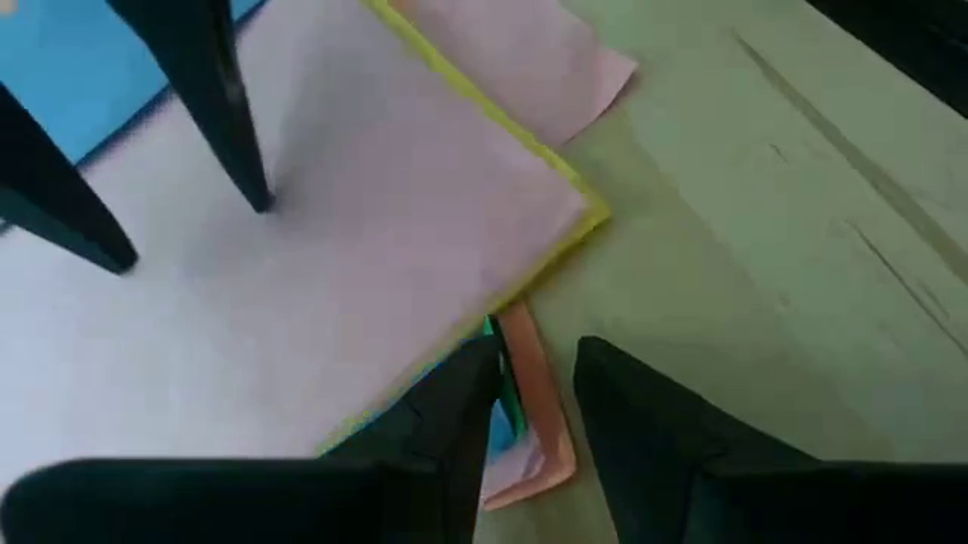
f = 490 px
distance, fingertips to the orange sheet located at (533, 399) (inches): 0.3
